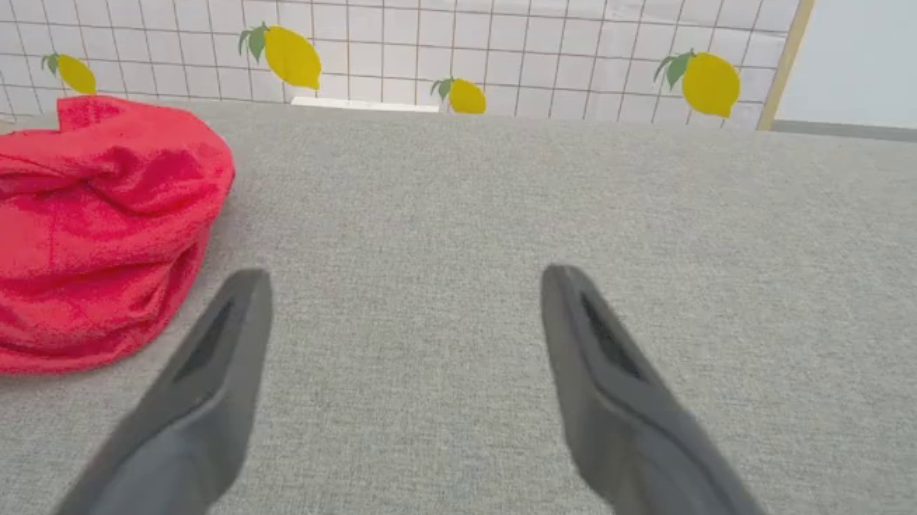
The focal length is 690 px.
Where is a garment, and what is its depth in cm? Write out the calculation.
Position in the image: (25, 243)
Endpoints: (3, 134), (24, 375)
Span in the image = √((24 − 3)² + (375 − 134)²) = 242 px
Physical span ≈ 9.9 cm
Distance = focal length × physical span / span in the image = 690 × 9.9 / 242 = 28.2 cm
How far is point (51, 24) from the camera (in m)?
1.017
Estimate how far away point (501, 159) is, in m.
0.428
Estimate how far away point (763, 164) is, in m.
0.427
